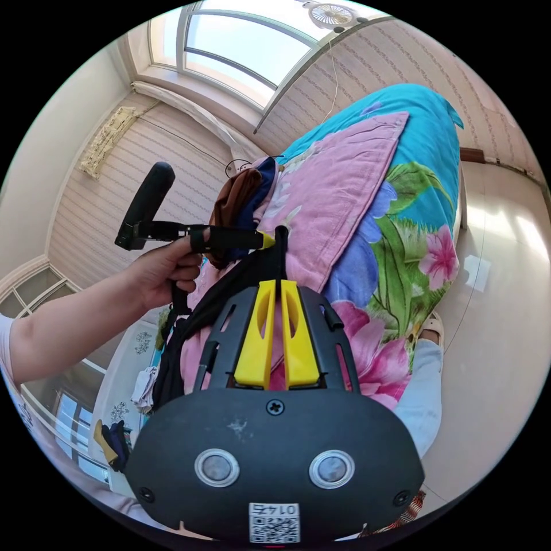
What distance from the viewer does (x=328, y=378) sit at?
0.186ft

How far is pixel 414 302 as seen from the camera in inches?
5.55

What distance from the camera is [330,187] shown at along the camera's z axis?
0.696 feet

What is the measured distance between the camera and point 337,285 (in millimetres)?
161

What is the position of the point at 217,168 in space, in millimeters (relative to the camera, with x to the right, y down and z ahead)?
(-775, -1515, 1795)

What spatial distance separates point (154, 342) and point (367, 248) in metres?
2.652

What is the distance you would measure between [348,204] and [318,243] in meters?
0.064

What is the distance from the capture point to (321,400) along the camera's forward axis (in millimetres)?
44

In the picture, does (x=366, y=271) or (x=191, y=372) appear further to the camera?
(x=191, y=372)

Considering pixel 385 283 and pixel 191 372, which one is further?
pixel 191 372

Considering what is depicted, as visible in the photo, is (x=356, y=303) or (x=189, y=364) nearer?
(x=356, y=303)

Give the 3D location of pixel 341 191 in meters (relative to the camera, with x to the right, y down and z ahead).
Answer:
(0.091, -0.120, 0.189)

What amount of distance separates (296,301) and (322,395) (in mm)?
59

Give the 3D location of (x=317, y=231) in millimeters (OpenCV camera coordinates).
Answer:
(54, -64, 198)

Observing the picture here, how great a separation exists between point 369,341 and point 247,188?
446mm

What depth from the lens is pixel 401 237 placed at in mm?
135

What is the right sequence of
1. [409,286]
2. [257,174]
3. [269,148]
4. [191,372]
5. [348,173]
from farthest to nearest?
[269,148] > [257,174] > [191,372] > [348,173] > [409,286]

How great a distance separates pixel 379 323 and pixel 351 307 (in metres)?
0.037

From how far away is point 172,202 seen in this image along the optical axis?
5.681 feet

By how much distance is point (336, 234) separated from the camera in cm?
17.3

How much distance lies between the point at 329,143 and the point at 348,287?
0.405 m

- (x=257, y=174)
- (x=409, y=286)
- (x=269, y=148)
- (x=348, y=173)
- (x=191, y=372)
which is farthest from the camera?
(x=269, y=148)

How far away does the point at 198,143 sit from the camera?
1.520 metres
